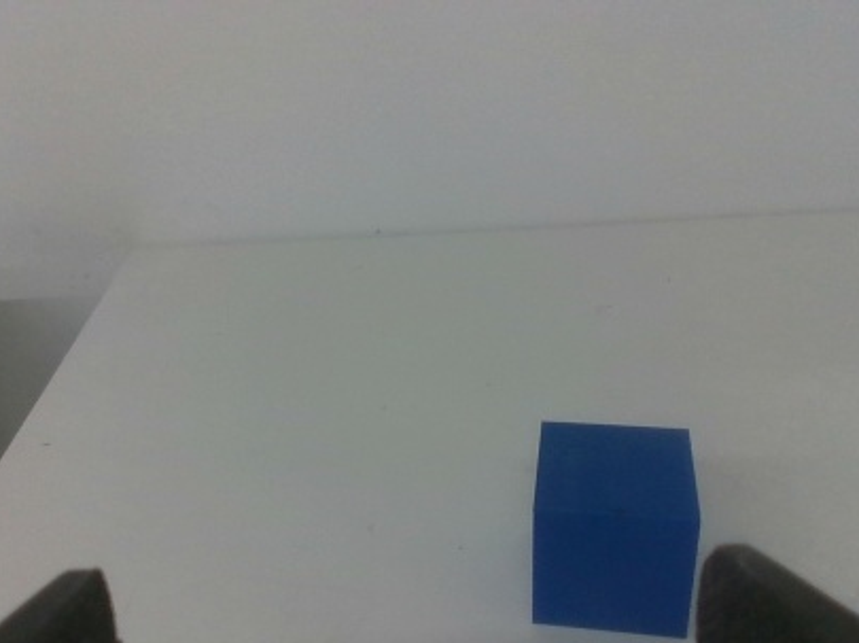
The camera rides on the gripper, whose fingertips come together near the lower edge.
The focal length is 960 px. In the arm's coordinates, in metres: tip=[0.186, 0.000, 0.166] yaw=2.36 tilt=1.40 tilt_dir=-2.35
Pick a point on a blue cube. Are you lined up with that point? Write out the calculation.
Blue cube: at (614, 527)
Going straight down, the gripper lands: below the picture
Gap right in the picture ~ 0.063 m
Gap up in the picture ~ 0.150 m
Picture right, in the arm's axes = (cos(yaw), sin(yaw)) = (cos(2.36), sin(2.36)) = (-0.710, 0.704)
Picture up, in the arm's axes = (-sin(yaw), cos(yaw)) = (-0.704, -0.710)
Move = gap right * picture right + gap up * picture up = 0.063 * (-0.710, 0.704) + 0.150 * (-0.704, -0.710) = (-0.150, -0.062) m
New position = tip + move = (0.186, 0.000) + (-0.150, -0.062) = (0.036, -0.062) m
Distance to move = sqrt((-0.150)**2 + (-0.062)**2) = 0.162 m
Lined up (within 0.02 m)? 0.162 >= 0.02, so no
